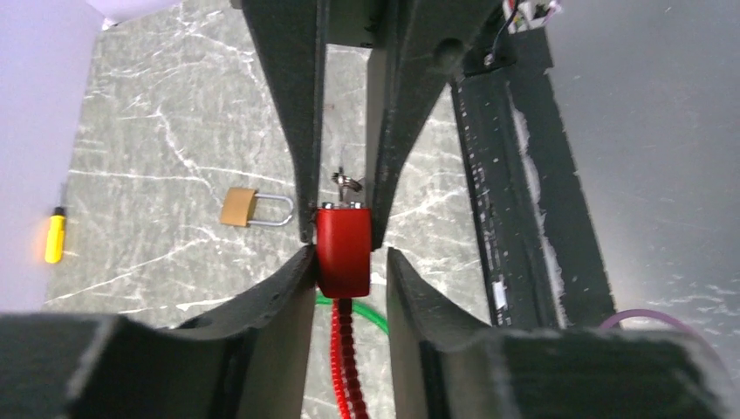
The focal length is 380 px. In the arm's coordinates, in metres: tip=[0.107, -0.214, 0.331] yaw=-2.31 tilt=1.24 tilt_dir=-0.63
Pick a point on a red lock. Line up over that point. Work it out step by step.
Red lock: at (343, 223)
Spot straight below the gripper: (353, 256)
Offset right in the picture ≈ 0.006 m (measured in the arm's xy plane; from this camera angle, the point appears left of the landing spot)
Offset up in the picture ≈ 0.005 m
Picture right, in the arm's axes = (cos(yaw), sin(yaw)) = (cos(-2.31), sin(-2.31)) = (-0.674, -0.739)
Picture up, in the arm's axes = (-sin(yaw), cos(yaw)) = (0.739, -0.674)
Move = offset right × picture right + offset up × picture up = 0.006 × (-0.674, -0.739) + 0.005 × (0.739, -0.674) = (0.000, -0.008) m
Goal = tip + move = (0.107, -0.214) + (0.000, -0.008) = (0.107, -0.222) m
Distance to move = √(0.000² + (-0.008)²) = 0.008 m
Lined up before the move (within 0.02 m)? 0.008 < 0.02, so yes
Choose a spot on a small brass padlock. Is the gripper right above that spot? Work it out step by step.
Small brass padlock: at (240, 202)
Spot straight below the gripper: (353, 256)
Offset right in the picture ≈ -0.284 m
Offset up in the picture ≈ 0.158 m
Picture right, in the arm's axes = (cos(yaw), sin(yaw)) = (cos(-2.31), sin(-2.31)) = (-0.674, -0.739)
Picture up, in the arm's axes = (-sin(yaw), cos(yaw)) = (0.739, -0.674)
Move = offset right × picture right + offset up × picture up = -0.284 × (-0.674, -0.739) + 0.158 × (0.739, -0.674) = (0.308, 0.103) m
Goal = tip + move = (0.107, -0.214) + (0.308, 0.103) = (0.415, -0.111) m
Distance to move = √(0.308² + 0.103²) = 0.325 m
Lined up (within 0.02 m)? 0.325 ≥ 0.02, so no
